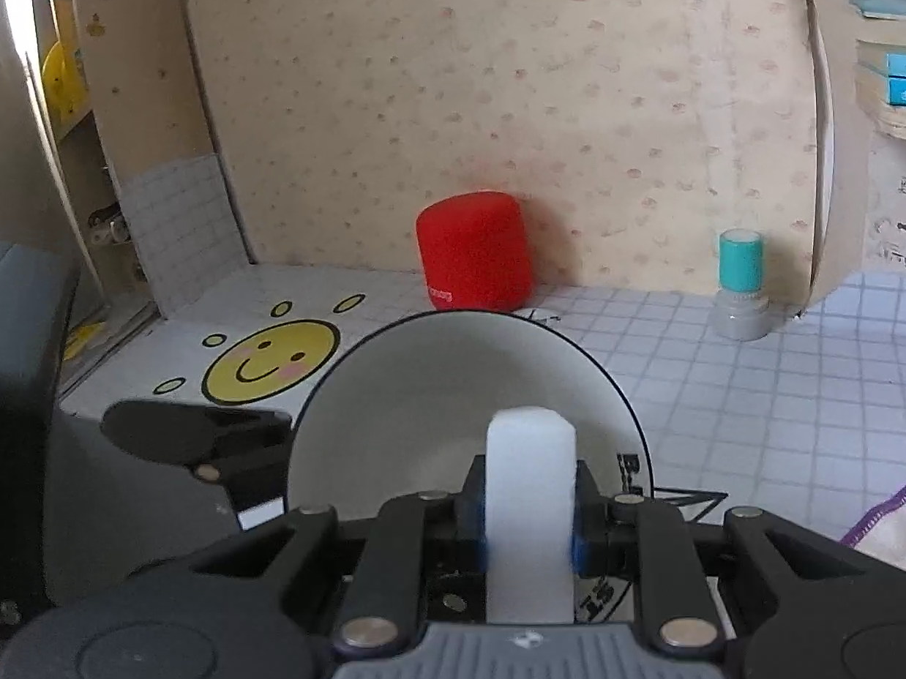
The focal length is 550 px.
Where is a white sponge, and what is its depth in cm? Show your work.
Location: (530, 493)
Opposite edges: (484, 515), (573, 515)
Span in pixels = 573 - 484 = 89 px
Actual span: about 1.7 cm
Distance from the camera = focal length * actual span / span in pixels = 550 * 1.7 / 89 = 10.5 cm
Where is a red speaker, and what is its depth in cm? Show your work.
Location: (474, 248)
Opposite edges: (423, 264), (527, 245)
Span in pixels = sqrt((527 - 423)^2 + (264 - 245)^2) = 106 px
Actual span: about 7.6 cm
Distance from the camera = focal length * actual span / span in pixels = 550 * 7.6 / 106 = 39.4 cm
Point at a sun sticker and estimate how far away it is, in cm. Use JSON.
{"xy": [268, 358], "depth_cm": 39.6}
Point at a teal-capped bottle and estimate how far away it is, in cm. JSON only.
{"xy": [741, 284], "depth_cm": 30.7}
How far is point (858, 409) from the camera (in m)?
0.245
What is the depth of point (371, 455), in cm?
18.0
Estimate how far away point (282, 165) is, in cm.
50.4
